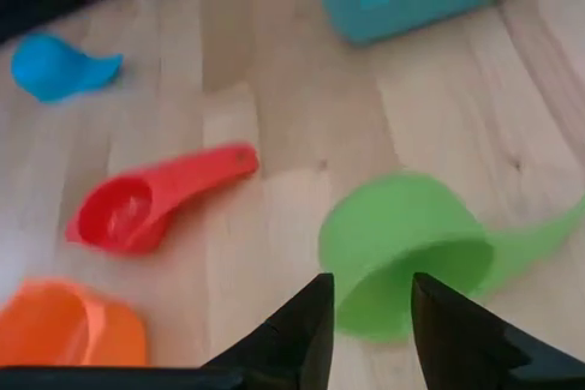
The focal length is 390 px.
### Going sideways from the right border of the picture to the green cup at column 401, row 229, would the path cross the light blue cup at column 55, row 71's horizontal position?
no

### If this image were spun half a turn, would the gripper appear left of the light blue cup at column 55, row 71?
yes

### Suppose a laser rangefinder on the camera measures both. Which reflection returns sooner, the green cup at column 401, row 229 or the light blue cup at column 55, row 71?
the green cup

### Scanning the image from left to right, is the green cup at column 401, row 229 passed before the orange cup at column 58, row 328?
no

